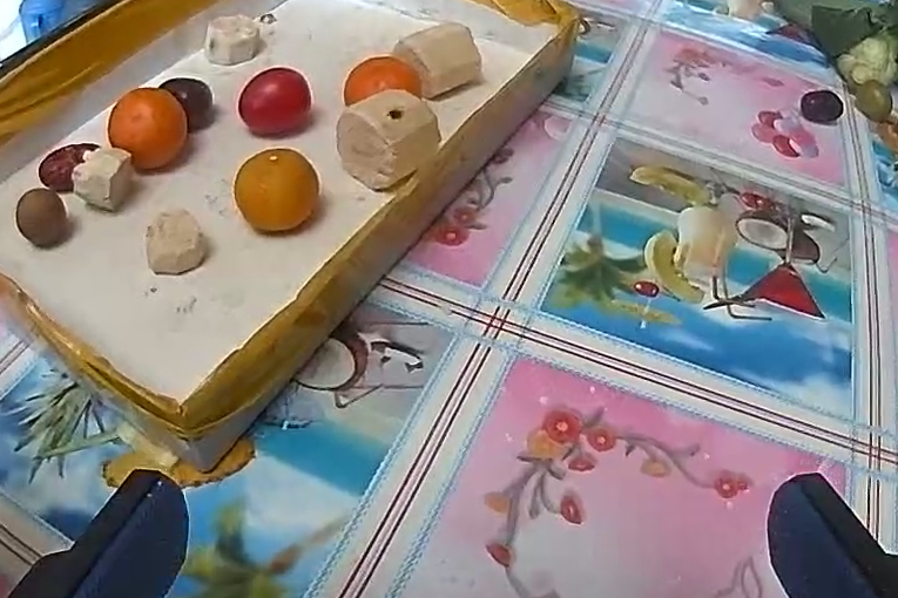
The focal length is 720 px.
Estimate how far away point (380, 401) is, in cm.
22.2
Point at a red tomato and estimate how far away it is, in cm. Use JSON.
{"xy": [277, 103], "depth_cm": 30.6}
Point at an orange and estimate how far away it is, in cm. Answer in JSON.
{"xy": [277, 189], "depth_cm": 25.6}
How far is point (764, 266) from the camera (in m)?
0.289
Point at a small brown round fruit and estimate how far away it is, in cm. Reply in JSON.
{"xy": [42, 221], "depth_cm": 24.4}
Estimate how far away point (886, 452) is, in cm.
22.4
